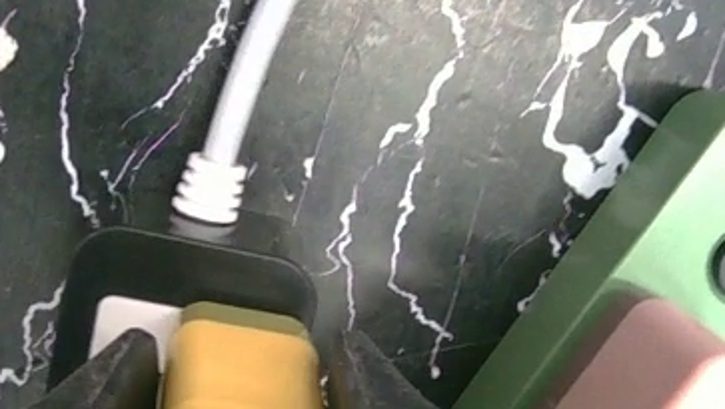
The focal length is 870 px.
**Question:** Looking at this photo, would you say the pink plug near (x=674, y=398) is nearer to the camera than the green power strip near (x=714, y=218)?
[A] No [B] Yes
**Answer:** [B] Yes

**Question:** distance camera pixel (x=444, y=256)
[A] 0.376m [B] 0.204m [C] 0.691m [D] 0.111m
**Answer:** [B] 0.204m

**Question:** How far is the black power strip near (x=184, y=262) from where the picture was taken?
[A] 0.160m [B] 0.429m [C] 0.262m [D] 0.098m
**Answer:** [A] 0.160m

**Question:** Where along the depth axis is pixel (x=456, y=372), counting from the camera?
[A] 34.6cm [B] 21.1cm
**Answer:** [B] 21.1cm

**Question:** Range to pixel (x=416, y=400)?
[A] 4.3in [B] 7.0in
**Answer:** [A] 4.3in

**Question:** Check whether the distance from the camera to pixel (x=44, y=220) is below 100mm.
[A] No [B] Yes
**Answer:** [A] No

